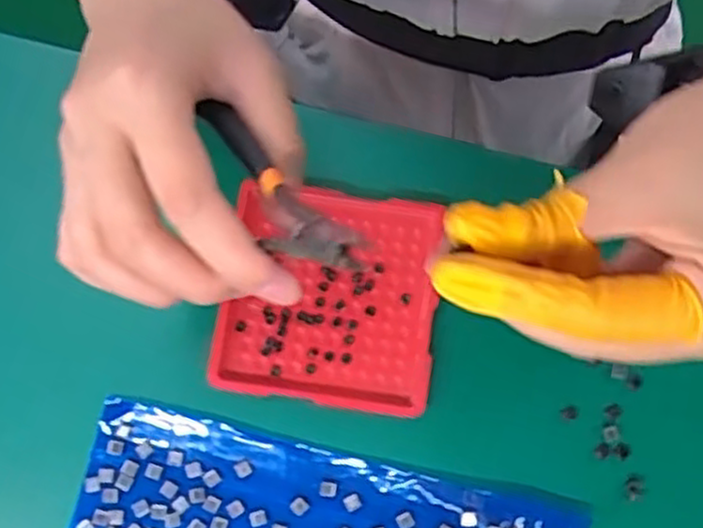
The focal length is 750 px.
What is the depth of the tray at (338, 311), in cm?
35.5
